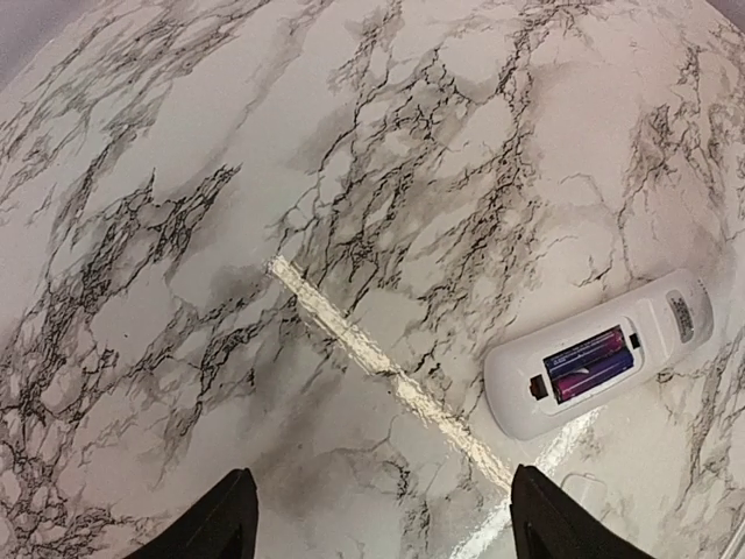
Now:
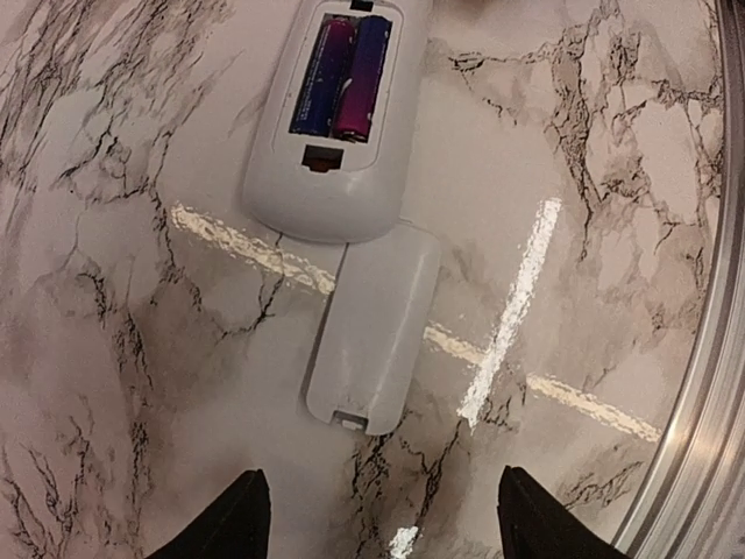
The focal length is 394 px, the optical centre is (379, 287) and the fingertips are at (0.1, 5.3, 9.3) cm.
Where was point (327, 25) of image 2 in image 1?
[613, 332]
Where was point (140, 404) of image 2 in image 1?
[412, 556]
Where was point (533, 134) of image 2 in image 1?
[681, 432]
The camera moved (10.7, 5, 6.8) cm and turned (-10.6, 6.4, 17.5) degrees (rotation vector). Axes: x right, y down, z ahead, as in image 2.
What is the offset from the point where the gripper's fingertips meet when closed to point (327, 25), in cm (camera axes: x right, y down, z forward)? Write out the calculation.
Match in image 1: (613, 332)
Lens distortion: too large to triangulate
Estimated depth: about 10.0 cm
Right of the camera: about -1.6 cm
Down from the camera: about -7.9 cm
Offset = (right, down, depth) - fingertips = (-1.6, -7.9, 10.0) - (0.1, 5.3, 9.3) = (-1.7, -13.2, 0.7) cm
Between the fingers? no
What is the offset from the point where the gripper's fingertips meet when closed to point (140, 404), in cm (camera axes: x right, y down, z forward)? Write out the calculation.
Match in image 1: (412, 556)
Lens distortion: too large to triangulate
Estimated depth: about 10.8 cm
Right of the camera: about -7.8 cm
Down from the camera: about 3.8 cm
Offset = (right, down, depth) - fingertips = (-7.8, 3.8, 10.8) - (0.1, 5.3, 9.3) = (-7.9, -1.5, 1.5) cm
Between the fingers? no
